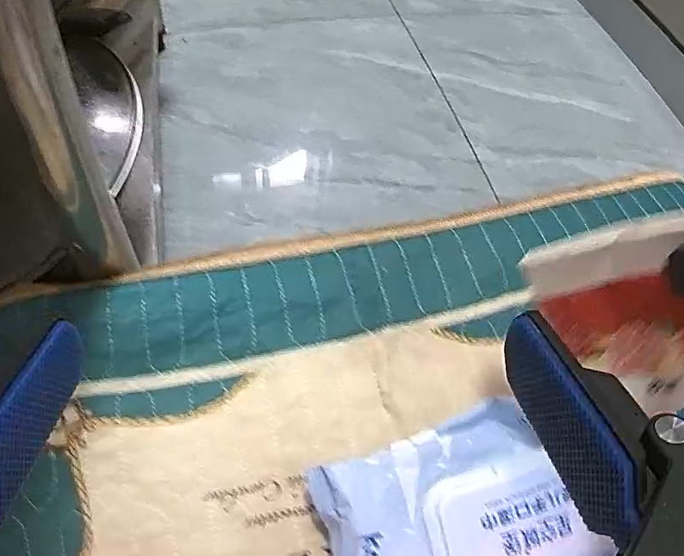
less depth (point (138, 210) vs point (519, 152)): Point (138, 210)
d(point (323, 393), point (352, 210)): 15 inches
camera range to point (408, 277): 12 inches
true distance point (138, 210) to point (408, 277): 11 inches
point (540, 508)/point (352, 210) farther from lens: Point (352, 210)
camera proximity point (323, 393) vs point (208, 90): Point (323, 393)
